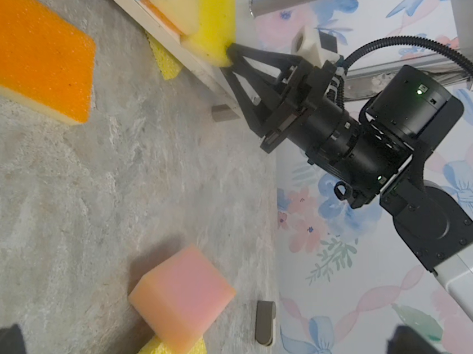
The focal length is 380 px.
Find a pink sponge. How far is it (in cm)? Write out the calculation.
Position in the image: (181, 296)
Edges: (154, 268), (209, 326)
Size in the image = √((209 - 154)² + (326 - 268)²) = 80 px
Real size ≈ 7.1 cm
Distance = focal length × real size / size in the image = 380 × 7.1 / 80 = 33.7 cm
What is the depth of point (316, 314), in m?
0.802
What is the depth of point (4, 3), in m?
0.249
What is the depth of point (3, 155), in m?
0.259
